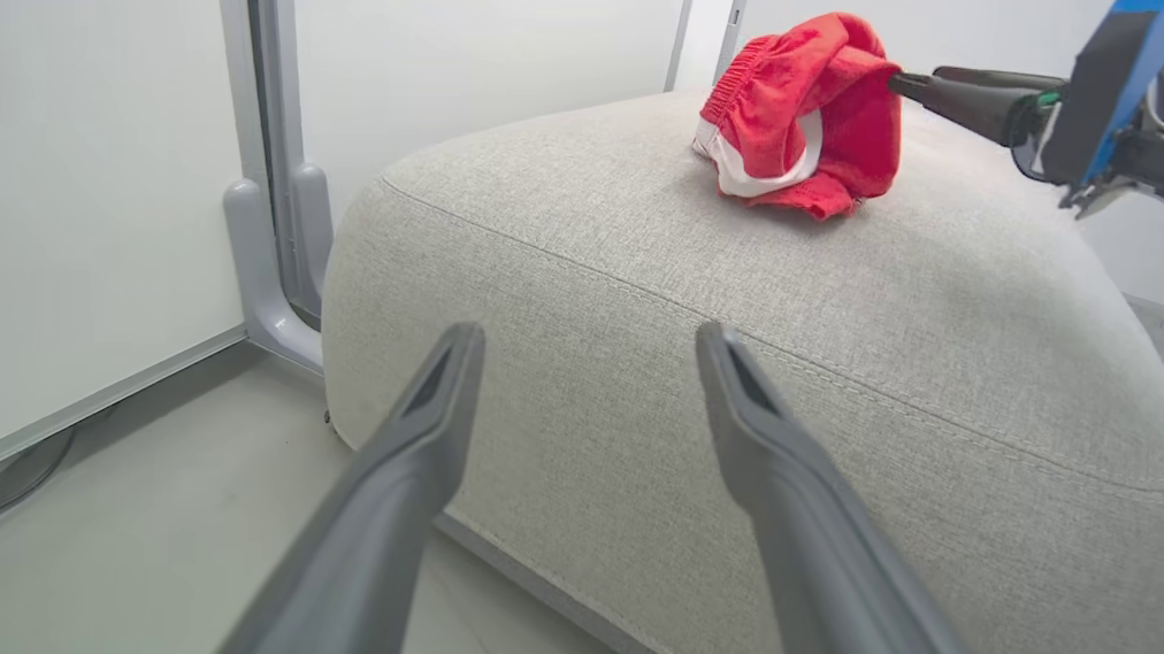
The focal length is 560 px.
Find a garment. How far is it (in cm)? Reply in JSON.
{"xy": [801, 113], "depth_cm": 31.3}
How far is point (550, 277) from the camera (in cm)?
31.9
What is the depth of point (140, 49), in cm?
44.3
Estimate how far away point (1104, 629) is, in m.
0.223
